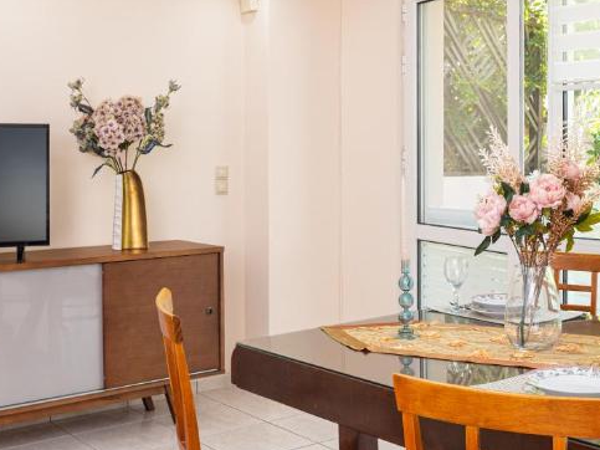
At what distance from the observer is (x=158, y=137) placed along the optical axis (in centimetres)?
437

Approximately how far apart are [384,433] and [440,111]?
2.81 meters

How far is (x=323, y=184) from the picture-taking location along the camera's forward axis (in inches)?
195

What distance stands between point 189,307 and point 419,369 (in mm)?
2311

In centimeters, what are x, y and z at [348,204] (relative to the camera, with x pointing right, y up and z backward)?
(28, 12, -500)

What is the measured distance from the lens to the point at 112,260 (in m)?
4.04

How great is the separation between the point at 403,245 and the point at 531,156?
3.09 feet

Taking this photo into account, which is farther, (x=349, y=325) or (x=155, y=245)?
(x=155, y=245)

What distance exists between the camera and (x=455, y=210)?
14.5ft

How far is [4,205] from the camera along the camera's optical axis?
3895mm

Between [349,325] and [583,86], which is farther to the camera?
[583,86]

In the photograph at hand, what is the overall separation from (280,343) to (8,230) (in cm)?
191

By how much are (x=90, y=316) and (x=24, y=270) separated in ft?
1.21

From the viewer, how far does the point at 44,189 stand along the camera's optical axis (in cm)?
398

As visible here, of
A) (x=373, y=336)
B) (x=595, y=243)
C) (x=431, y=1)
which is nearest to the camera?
(x=373, y=336)

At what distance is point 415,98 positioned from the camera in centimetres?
456

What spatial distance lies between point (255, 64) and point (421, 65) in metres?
0.93

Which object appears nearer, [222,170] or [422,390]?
[422,390]

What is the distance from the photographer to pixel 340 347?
2.40 meters

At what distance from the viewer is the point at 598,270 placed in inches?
119

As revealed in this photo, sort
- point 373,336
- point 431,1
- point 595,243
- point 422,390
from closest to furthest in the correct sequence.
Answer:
point 422,390
point 373,336
point 595,243
point 431,1

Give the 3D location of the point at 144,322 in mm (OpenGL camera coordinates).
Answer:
(-721, -454, -4148)

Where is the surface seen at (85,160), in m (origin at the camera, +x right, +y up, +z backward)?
(-1.06, 0.32, -4.42)
